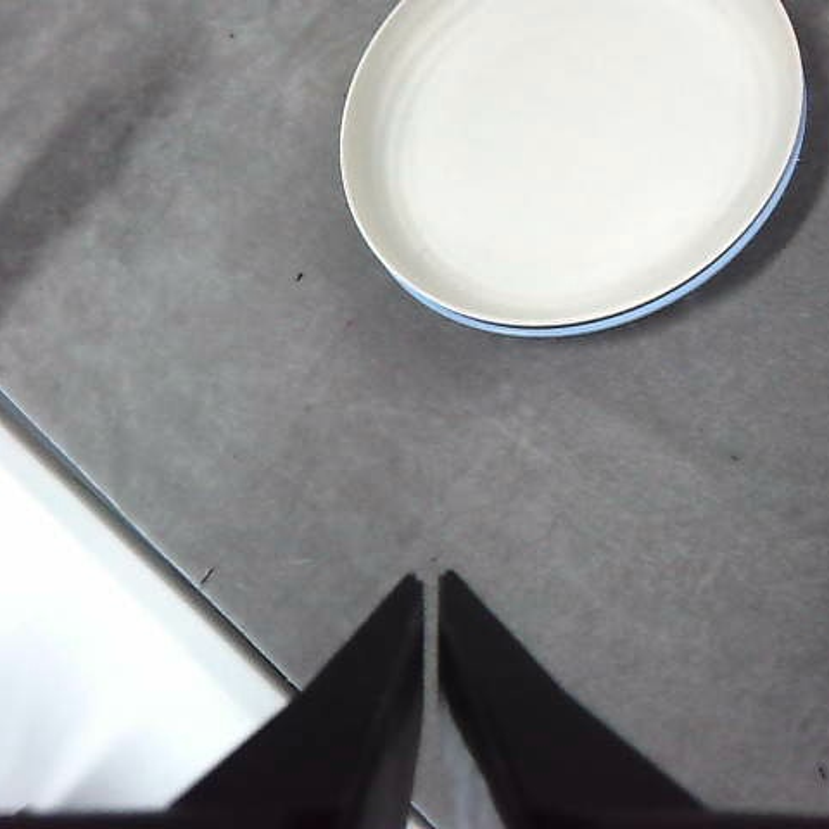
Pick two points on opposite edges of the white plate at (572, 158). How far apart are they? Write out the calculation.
Actual size ≈ 20.5 cm
Edge pixels: (341, 168), (795, 168)
Size in the image = 795 - 341 = 454 px
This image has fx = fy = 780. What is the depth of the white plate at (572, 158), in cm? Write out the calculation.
Depth = focal length × actual size / size in the image = 780 × 20.5 / 454 = 35.2 cm
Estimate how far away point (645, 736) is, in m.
0.291
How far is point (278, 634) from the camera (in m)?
0.351
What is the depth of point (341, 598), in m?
0.346
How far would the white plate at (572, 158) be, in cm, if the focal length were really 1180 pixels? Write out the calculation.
Depth = focal length × actual size / size in the image = 1180 × 20.5 / 454 = 53.3 cm
